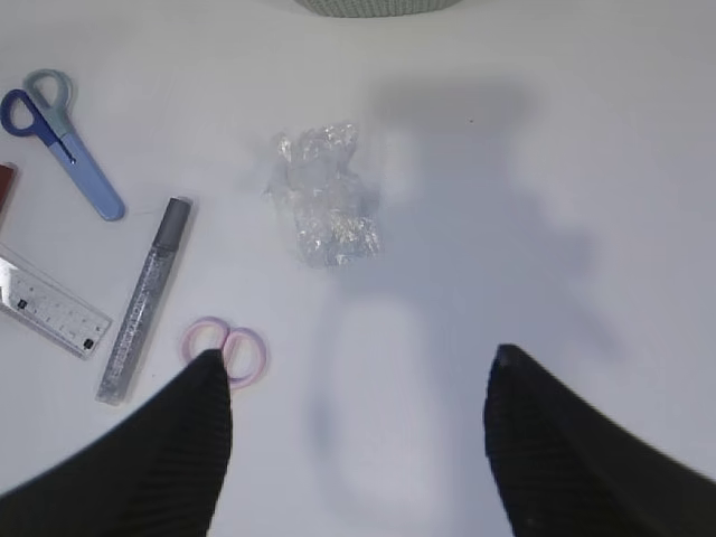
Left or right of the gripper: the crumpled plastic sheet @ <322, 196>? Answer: Left
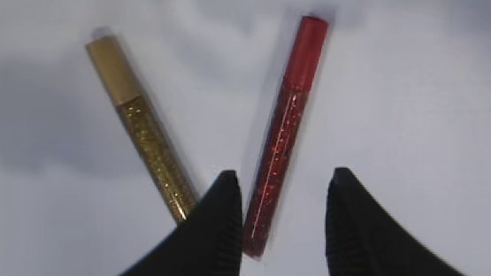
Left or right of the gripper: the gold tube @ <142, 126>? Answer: Left
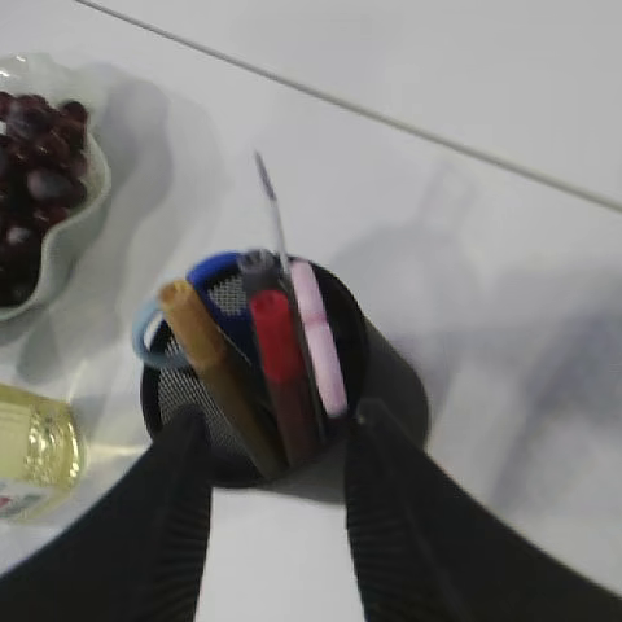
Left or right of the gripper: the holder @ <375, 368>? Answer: Right
